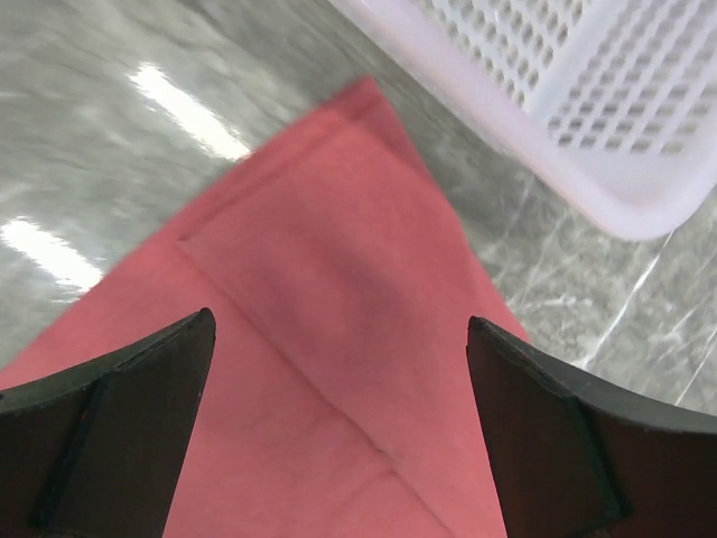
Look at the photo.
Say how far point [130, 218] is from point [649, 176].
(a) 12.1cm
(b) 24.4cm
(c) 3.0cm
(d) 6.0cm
(b) 24.4cm
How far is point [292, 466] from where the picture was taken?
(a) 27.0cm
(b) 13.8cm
(a) 27.0cm
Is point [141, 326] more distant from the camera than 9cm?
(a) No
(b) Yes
(b) Yes
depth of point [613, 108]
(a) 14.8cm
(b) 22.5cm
(b) 22.5cm
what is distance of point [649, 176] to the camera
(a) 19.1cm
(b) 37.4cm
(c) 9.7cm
(a) 19.1cm
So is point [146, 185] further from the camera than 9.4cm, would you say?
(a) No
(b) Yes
(b) Yes
